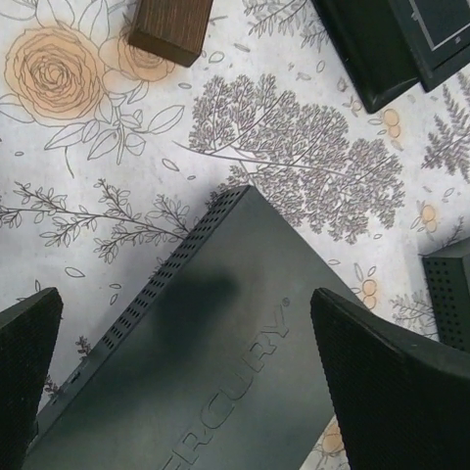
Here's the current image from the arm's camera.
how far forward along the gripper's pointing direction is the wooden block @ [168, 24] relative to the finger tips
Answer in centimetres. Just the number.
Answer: 9.8
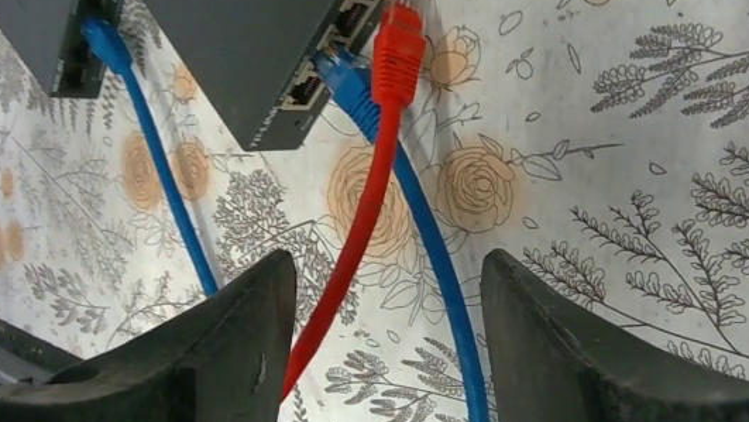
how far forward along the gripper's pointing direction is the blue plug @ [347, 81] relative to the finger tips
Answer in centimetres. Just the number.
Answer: 6.5
